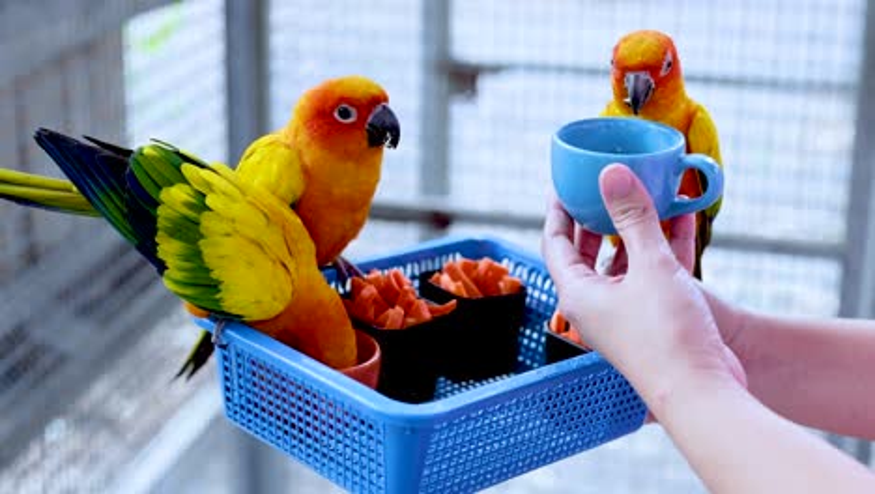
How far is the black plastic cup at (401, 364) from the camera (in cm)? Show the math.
Edges: (353, 319), (449, 319)
Actual size ≈ 4.4 cm
Size in pixels = 449 - 353 = 96 px
Focal length ≈ 2290 px
Depth = focal length × actual size / size in pixels = 2290 × 4.4 / 96 = 105.0 cm
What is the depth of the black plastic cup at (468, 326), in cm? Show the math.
Edges: (422, 273), (514, 370)
Actual size ≈ 6.3 cm
Size in pixels = √((514 - 422)² + (370 - 273)²) = 134 px
Depth = focal length × actual size / size in pixels = 2290 × 6.3 / 134 = 107.7 cm
